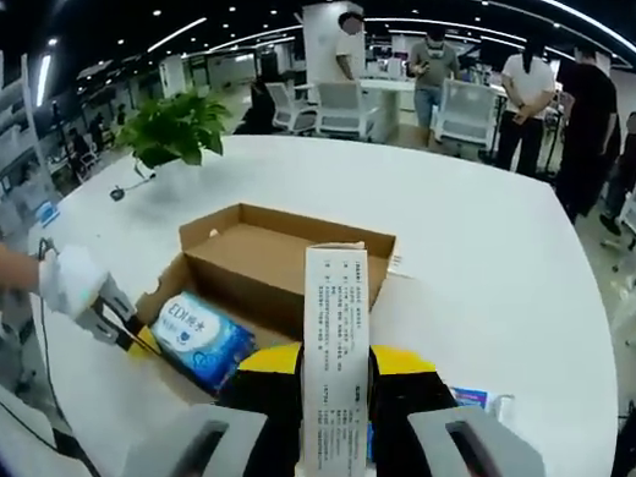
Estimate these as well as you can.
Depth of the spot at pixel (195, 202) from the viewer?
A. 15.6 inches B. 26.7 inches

B. 26.7 inches

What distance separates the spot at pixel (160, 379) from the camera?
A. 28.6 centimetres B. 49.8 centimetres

A. 28.6 centimetres

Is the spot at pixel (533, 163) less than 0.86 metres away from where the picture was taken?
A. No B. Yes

A. No

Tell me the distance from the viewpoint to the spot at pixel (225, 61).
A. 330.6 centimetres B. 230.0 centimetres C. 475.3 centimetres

C. 475.3 centimetres

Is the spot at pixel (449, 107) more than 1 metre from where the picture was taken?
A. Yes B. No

A. Yes

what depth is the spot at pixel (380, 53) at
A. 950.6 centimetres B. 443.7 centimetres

B. 443.7 centimetres

